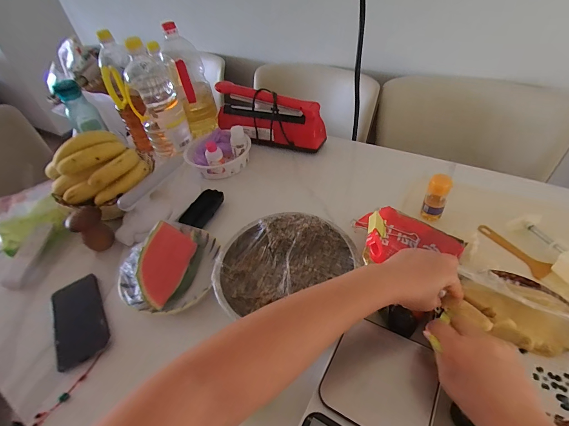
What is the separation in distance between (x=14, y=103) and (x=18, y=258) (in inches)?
41.55

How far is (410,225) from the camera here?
482 millimetres

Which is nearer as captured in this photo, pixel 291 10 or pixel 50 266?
pixel 50 266

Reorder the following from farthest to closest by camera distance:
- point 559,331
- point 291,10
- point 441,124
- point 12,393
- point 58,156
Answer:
point 291,10
point 441,124
point 58,156
point 12,393
point 559,331

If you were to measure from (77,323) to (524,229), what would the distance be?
0.760 meters

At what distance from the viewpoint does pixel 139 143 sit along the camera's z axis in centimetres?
82.4

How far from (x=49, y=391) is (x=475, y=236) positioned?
0.685m

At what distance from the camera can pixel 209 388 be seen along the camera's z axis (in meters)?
0.247

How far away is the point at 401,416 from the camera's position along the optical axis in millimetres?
356

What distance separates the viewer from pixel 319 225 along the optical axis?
0.479 m

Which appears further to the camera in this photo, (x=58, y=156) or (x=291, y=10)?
(x=291, y=10)

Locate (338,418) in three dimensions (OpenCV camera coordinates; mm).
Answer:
(63, 239, 355)

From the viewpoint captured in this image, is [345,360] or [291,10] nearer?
[345,360]

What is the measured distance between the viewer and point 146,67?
0.683m

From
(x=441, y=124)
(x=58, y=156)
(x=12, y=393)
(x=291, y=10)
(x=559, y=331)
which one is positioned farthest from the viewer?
(x=291, y=10)

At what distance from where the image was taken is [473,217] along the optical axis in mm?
560

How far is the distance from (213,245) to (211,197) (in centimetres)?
13.5

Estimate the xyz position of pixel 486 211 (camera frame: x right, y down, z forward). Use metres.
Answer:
(0.371, -0.002, 0.563)

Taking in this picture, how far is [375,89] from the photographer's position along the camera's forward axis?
789mm

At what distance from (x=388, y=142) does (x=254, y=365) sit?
2.523 ft

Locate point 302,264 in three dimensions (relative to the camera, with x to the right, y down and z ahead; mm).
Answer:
(27, 80, 470)

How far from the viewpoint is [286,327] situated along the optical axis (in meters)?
0.293

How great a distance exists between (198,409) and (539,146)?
884 millimetres
